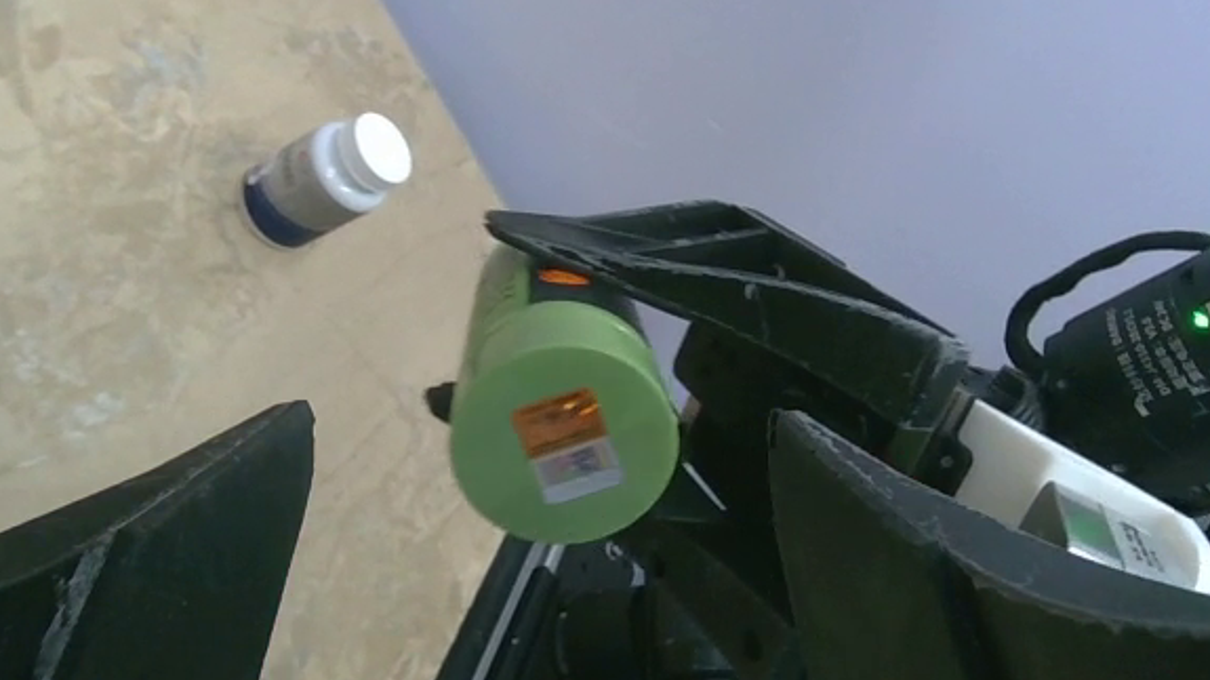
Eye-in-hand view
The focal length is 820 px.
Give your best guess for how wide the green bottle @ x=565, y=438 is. Best guess: 48 millimeters.
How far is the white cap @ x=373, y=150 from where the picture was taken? Close to 412 millimeters.
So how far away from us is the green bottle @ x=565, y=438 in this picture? The camera is 175 millimeters from the green bottle @ x=565, y=438.
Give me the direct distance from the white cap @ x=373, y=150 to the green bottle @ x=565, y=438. They're about 277 millimeters apart.
